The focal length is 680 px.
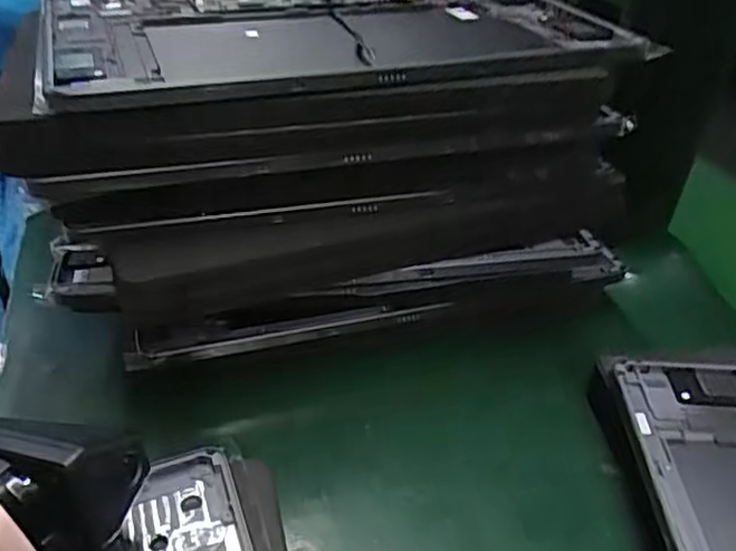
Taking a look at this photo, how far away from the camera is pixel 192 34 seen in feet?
1.061

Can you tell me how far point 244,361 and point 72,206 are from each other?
10.9 cm

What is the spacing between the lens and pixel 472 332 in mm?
346

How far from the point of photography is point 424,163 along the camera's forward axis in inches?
11.46

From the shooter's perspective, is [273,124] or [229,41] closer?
[273,124]

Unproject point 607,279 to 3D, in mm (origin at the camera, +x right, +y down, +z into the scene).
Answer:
(126, 2, 362)

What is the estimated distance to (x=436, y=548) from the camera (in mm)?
259

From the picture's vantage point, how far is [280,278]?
286mm

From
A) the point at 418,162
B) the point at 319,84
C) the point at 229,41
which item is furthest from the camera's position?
the point at 229,41

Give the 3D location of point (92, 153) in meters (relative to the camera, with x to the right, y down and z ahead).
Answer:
(-0.100, -0.044, 0.241)

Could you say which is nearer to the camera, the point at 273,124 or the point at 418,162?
the point at 273,124

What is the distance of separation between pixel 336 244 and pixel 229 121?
69mm

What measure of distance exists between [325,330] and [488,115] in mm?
123

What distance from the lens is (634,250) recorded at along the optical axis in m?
0.396

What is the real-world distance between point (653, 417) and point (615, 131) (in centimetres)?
12.8

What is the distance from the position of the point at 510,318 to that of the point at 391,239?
0.290 feet

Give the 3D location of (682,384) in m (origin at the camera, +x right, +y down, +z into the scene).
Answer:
(0.136, 0.047, 0.298)

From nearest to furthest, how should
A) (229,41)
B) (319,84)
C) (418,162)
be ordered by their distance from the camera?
(319,84)
(418,162)
(229,41)

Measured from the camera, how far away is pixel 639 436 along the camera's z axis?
11.00 inches

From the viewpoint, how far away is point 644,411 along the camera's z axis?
29.2 centimetres

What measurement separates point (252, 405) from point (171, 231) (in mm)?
101

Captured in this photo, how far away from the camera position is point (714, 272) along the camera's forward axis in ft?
2.505

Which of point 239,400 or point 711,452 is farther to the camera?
point 239,400
